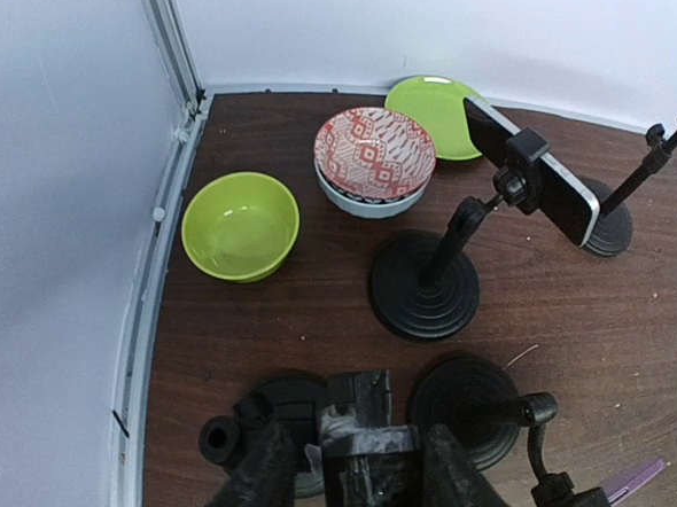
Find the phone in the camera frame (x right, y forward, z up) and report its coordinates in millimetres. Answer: (154, 247, 29)
